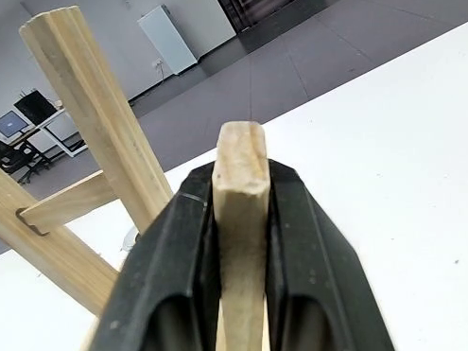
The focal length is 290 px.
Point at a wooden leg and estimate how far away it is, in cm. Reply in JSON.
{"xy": [98, 127], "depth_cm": 16.1}
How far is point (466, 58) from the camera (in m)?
0.324
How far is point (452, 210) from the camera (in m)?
0.204
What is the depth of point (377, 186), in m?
0.252
